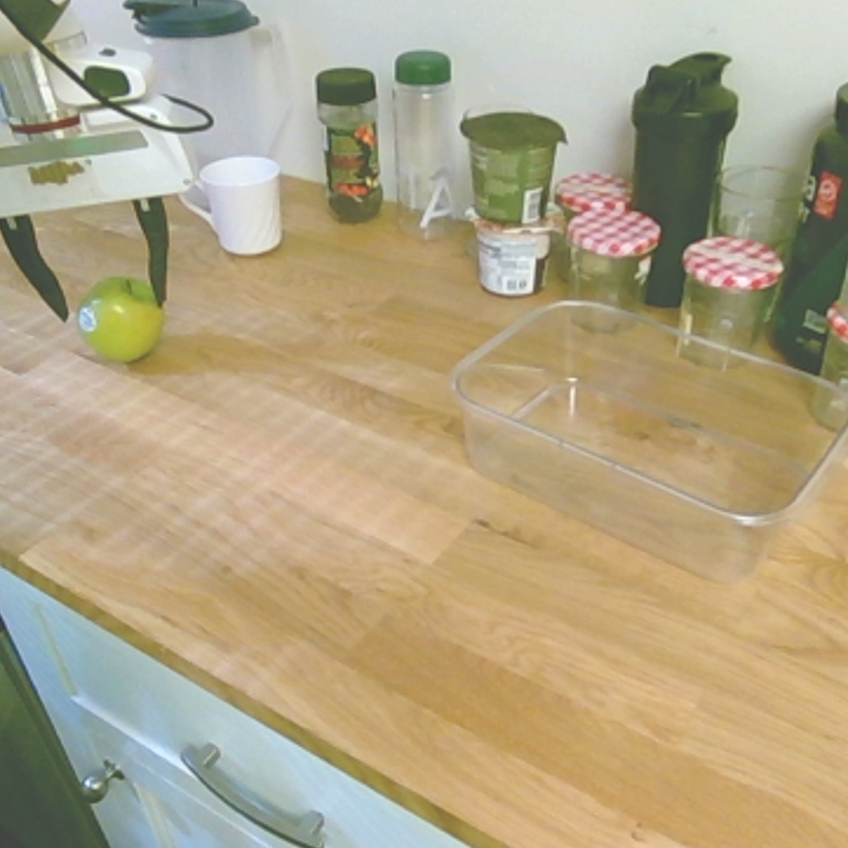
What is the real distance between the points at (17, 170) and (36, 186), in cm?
1.7
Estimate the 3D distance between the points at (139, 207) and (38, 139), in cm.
8.7
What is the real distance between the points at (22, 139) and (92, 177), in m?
0.06
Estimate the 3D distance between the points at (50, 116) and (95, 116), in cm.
3.3
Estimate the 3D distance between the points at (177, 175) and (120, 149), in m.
0.04
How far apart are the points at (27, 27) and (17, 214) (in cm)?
20.2
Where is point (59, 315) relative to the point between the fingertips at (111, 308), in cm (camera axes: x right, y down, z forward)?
-4.0, 0.8, -1.3
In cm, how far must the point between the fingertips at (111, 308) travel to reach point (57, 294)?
4.5
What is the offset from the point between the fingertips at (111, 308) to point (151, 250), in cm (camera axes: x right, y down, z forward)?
4.7, -4.4, -3.5
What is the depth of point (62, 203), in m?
0.74
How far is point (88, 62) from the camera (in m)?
0.68
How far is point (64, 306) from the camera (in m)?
0.81
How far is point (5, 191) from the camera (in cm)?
73.3
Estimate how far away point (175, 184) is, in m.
0.75
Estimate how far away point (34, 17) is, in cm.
58.4
